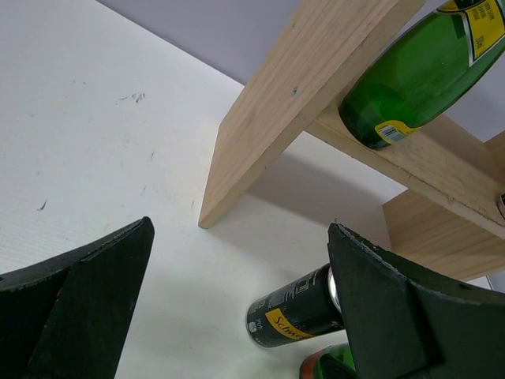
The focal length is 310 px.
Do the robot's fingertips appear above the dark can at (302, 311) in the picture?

Yes.

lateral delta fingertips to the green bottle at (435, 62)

I'd say 13.2 cm right.

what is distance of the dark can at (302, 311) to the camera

I'd say 27.9 cm.

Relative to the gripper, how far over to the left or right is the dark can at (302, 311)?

About 5.2 cm right.

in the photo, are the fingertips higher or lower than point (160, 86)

In the photo, the fingertips appear lower than point (160, 86).

